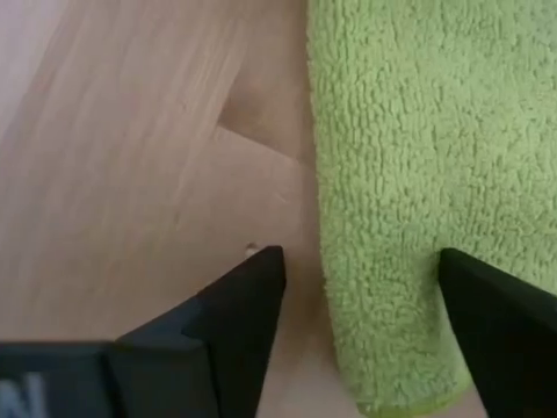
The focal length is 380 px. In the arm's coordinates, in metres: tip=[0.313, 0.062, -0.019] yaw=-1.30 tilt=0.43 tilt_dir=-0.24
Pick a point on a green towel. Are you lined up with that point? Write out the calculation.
Green towel: pixel (503, 108)
Where the gripper would land: (354, 272)
Error right in the image ≈ 0.045 m
Error up in the image ≈ 0.049 m
Image right, in the arm's axes = (cos(yaw), sin(yaw)) = (cos(-1.30), sin(-1.30)) = (0.267, -0.964)
Image up, in the arm's axes = (-sin(yaw), cos(yaw)) = (0.964, 0.267)
Move = error right × image right + error up × image up = 0.045 × (0.267, -0.964) + 0.049 × (0.964, 0.267) = (0.059, -0.030) m
Target = tip + move = (0.313, 0.062) + (0.059, -0.030) = (0.372, 0.032) m
Distance to move = √(0.059² + (-0.030)²) = 0.066 m
Lined up (within 0.02 m)? 0.066 ≥ 0.02, so no
